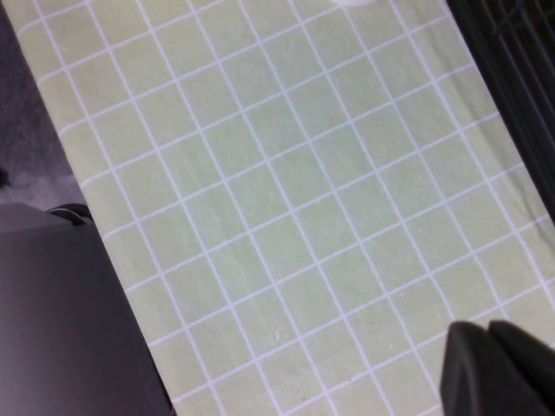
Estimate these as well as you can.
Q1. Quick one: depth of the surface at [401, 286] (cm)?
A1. 43.3 cm

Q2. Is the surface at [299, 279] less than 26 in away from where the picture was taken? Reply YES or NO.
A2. YES

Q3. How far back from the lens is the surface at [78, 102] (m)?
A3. 0.445 m

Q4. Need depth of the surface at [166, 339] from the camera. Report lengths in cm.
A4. 42.3 cm

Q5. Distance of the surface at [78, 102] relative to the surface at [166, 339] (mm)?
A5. 211 mm

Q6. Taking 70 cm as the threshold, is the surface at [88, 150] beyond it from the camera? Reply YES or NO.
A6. NO

